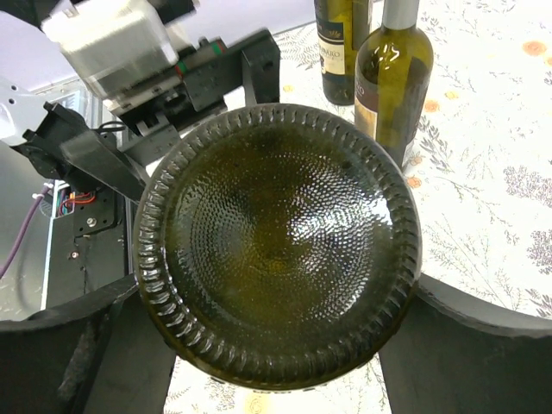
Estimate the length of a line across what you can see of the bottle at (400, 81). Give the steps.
Physical size ≈ 7.1 cm
Opposite edges: (355, 71), (427, 88)
Size in pixels = √((427 − 355)² + (88 − 71)²) = 74 px
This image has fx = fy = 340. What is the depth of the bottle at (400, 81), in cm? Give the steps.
Depth = focal length × physical size / size in pixels = 340 × 7.1 / 74 = 32.6 cm
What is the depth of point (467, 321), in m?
0.07
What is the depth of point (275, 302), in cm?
8.7
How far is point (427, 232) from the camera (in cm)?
43.2
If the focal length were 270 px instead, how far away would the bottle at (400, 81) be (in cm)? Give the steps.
Depth = focal length × physical size / size in pixels = 270 × 7.1 / 74 = 25.9 cm
